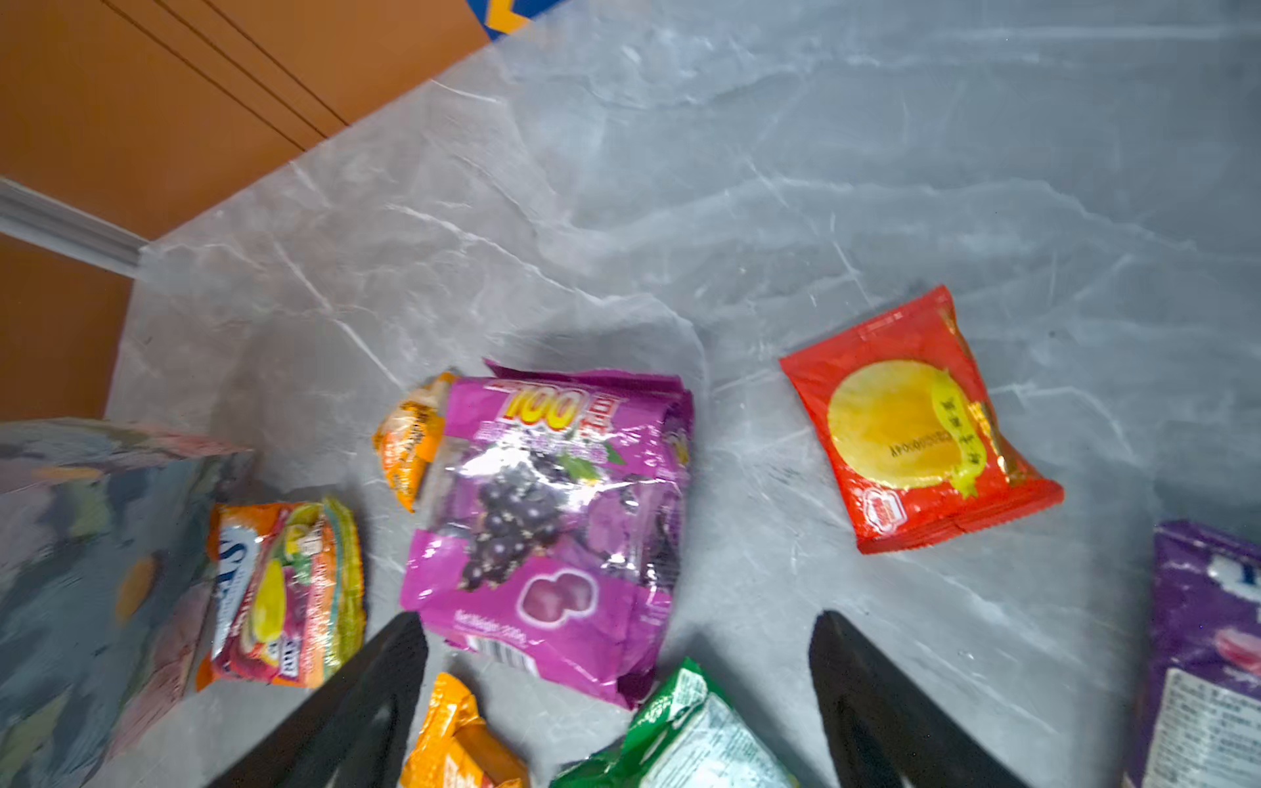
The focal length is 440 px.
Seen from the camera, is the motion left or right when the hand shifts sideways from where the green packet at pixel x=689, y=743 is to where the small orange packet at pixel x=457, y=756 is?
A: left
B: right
A
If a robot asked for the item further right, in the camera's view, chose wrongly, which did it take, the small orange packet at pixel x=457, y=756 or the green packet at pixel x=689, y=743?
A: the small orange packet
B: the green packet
A
